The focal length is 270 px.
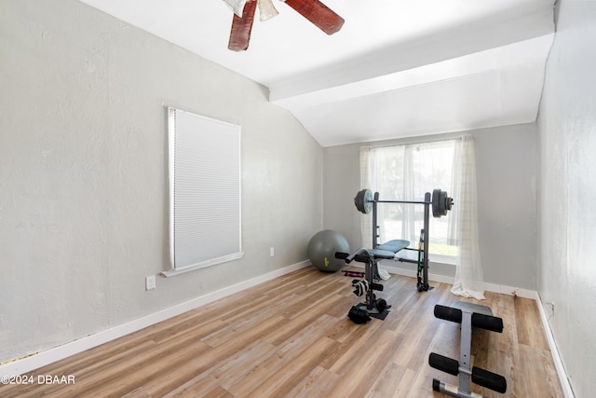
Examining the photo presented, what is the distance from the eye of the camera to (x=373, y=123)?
384cm

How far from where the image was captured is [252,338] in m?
2.20

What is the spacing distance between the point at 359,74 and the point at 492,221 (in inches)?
94.4

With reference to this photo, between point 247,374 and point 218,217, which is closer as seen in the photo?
point 247,374

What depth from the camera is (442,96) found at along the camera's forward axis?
309 centimetres

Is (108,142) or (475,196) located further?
(475,196)

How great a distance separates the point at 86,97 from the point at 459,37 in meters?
3.08

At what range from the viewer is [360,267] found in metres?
4.30

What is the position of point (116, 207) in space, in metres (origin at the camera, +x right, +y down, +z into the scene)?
(-1.50, 0.07, 2.22)

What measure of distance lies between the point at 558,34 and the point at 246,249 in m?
3.38

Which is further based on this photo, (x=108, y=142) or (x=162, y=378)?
(x=108, y=142)

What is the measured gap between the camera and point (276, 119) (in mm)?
3811

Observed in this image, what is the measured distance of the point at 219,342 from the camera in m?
2.15

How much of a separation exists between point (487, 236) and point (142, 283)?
3856 mm

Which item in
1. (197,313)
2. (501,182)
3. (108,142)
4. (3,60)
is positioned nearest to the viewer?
(3,60)

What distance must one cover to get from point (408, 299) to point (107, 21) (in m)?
3.88

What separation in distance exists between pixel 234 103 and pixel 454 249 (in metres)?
3.39

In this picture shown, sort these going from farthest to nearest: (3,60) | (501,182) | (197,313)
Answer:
1. (501,182)
2. (197,313)
3. (3,60)

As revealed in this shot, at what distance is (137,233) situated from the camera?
2.35 m

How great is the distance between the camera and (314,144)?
4598 mm

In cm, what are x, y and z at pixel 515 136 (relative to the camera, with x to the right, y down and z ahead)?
(257, -74, 317)

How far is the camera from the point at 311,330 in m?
2.33

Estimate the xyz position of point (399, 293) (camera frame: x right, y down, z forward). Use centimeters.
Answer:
(123, 113, 324)
